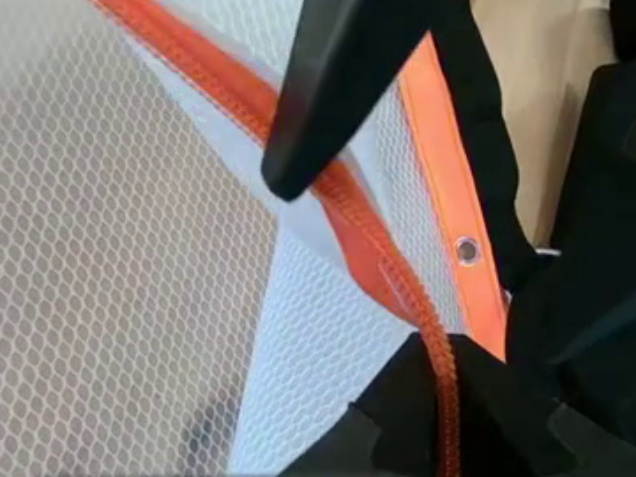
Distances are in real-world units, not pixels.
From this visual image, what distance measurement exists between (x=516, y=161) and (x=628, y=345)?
0.107 meters

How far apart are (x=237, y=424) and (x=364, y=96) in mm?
126

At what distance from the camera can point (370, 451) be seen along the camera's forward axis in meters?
0.061

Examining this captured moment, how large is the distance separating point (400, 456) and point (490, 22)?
12.09 inches

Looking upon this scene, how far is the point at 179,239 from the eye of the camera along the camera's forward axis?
18.6 centimetres

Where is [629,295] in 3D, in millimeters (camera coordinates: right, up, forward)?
(71, -13, 121)

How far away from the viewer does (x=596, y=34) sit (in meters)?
0.397

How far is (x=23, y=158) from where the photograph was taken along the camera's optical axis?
167 millimetres

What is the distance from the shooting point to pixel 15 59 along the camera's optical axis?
0.172 metres

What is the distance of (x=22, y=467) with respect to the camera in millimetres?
148

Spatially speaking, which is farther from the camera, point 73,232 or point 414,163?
point 414,163

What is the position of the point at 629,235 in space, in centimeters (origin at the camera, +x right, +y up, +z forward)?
(7.5, 0.1, 12.9)

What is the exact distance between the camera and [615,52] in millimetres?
406

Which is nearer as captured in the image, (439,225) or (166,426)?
(166,426)

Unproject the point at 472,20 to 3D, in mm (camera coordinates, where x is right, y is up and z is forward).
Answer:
(82, 115, 297)

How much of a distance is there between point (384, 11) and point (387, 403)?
5.6 cm

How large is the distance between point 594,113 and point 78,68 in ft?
0.871

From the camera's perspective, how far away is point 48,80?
0.176m

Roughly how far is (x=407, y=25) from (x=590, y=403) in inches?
8.88

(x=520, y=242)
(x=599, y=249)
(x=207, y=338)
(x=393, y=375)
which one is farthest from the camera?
(x=520, y=242)

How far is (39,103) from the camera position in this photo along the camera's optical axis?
17.3cm

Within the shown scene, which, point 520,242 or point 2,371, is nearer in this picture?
point 2,371

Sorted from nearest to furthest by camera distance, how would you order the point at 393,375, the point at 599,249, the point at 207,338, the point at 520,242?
1. the point at 393,375
2. the point at 599,249
3. the point at 207,338
4. the point at 520,242
